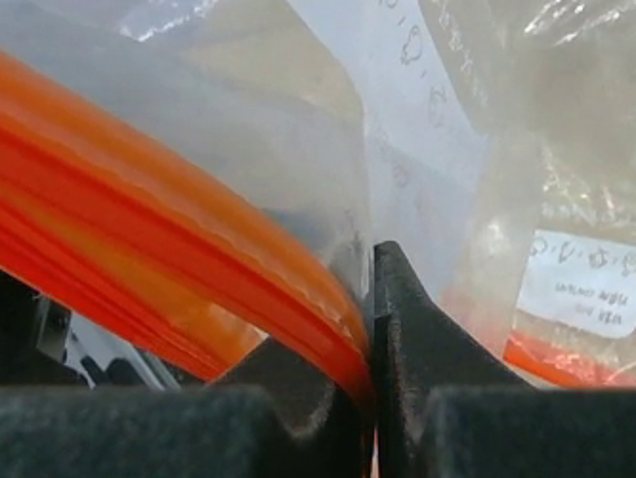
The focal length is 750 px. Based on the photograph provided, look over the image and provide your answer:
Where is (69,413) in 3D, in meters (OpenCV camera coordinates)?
(-0.011, 0.008, 0.036)

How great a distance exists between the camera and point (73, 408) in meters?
0.036

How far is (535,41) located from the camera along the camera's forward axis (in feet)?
1.572

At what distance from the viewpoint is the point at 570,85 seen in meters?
0.459

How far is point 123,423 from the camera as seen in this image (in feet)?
0.116

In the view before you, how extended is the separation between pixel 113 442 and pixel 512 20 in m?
0.503

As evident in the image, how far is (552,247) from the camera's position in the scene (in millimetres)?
447

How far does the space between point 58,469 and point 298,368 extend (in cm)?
5.3

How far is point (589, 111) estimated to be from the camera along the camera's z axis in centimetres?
44.8

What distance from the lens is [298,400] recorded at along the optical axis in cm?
7.5

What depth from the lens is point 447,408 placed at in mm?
36

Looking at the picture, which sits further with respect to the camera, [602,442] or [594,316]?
[594,316]

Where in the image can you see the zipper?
[39,165]

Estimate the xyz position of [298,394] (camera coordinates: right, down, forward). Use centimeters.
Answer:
(-0.2, 1.5, 7.7)

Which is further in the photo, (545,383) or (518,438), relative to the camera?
(545,383)

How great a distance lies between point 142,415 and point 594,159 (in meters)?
0.445

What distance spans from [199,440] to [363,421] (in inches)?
2.24
